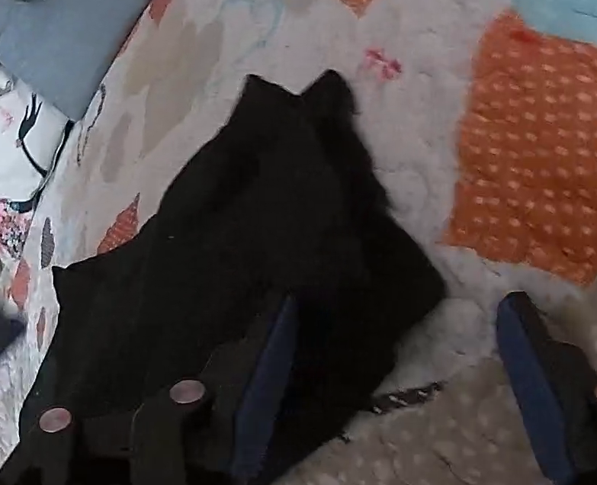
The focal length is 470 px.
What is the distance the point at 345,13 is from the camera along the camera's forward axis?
0.21m

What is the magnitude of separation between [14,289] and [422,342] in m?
0.83

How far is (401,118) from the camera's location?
0.16 m

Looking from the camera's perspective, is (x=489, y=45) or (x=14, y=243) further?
(x=14, y=243)

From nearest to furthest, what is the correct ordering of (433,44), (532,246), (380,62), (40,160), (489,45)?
(532,246) → (489,45) → (433,44) → (380,62) → (40,160)

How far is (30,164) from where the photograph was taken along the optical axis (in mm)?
655

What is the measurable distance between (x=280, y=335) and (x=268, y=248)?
2.28 inches

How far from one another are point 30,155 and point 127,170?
0.39 m

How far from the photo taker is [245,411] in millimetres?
84

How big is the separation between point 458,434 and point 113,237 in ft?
1.04

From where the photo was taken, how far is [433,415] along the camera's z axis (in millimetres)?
130

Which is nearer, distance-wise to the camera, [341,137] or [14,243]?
[341,137]

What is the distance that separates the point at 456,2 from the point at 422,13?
1.8cm

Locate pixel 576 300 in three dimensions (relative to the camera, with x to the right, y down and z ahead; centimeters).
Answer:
(6.7, 1.6, 10.0)

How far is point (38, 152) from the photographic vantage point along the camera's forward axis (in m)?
0.65

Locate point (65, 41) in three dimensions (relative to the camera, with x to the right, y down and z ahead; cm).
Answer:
(-33.2, -25.4, 54.4)

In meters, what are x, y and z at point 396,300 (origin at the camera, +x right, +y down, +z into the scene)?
(0.028, 0.017, 0.135)

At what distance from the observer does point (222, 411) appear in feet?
0.27

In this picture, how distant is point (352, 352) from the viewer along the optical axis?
0.14 meters

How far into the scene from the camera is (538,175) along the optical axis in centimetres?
11.3

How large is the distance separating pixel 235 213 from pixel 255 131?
32mm

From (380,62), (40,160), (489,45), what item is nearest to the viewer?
(489,45)

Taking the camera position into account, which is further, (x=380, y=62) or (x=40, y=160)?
(x=40, y=160)
